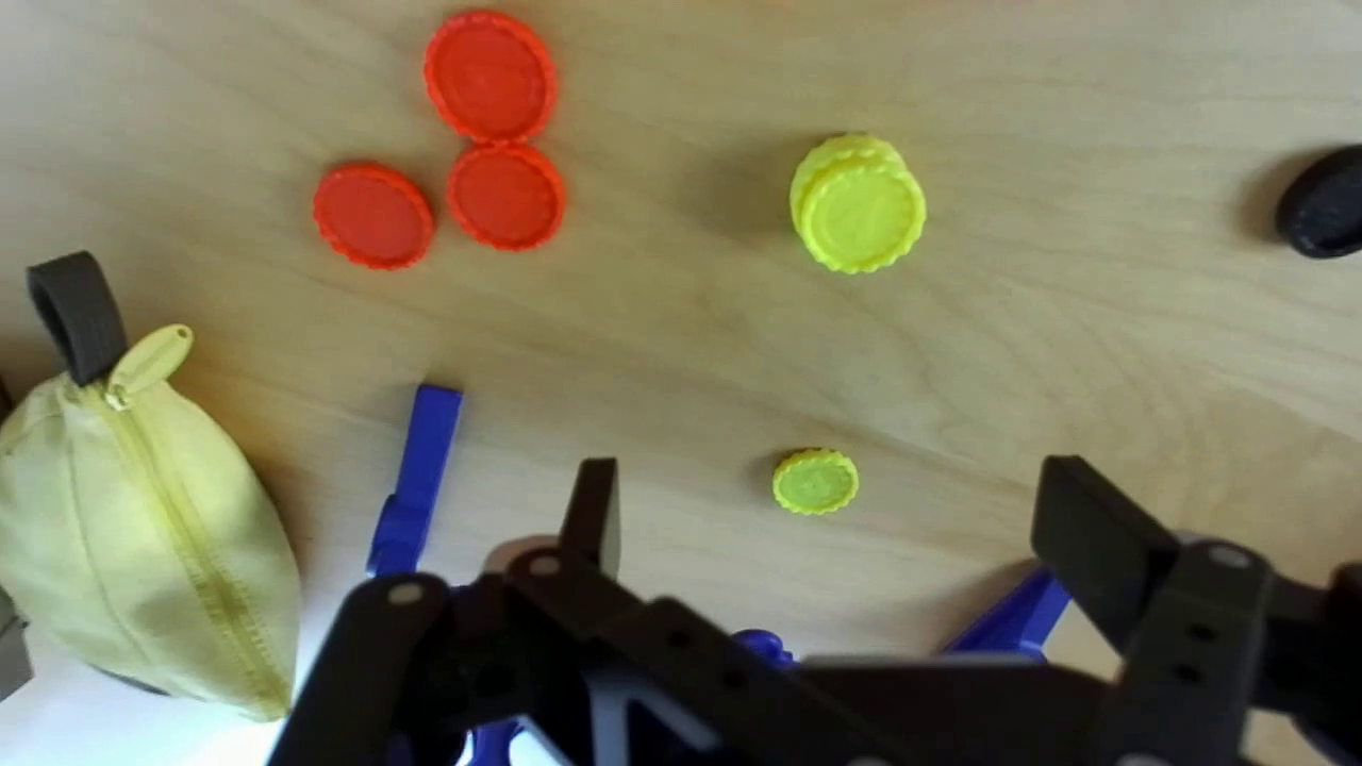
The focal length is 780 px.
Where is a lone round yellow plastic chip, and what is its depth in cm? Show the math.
Position in the image: (815, 481)
Opposite edges: (770, 481), (859, 481)
Size in the image = 859 - 770 = 89 px
Physical size ≈ 3.4 cm
Depth = focal length × physical size / size in the image = 780 × 3.4 / 89 = 29.8 cm
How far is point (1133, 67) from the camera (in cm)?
19.4
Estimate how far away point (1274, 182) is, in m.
0.215
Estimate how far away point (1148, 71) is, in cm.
19.5
